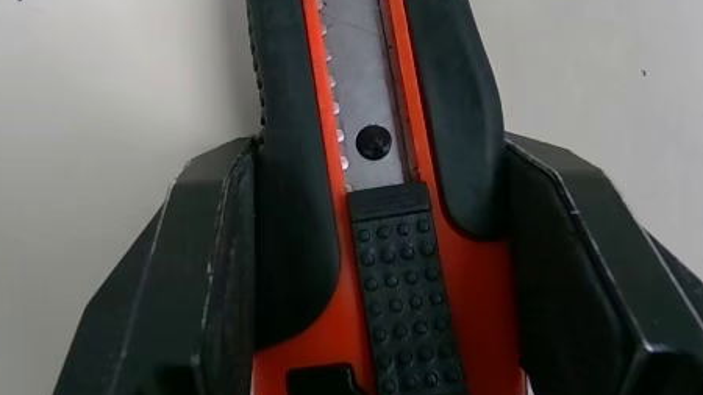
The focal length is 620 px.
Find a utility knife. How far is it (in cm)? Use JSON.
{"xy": [344, 21], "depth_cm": 9.1}
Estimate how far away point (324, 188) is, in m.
0.08
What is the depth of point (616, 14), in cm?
11.3
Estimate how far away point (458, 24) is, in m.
0.09
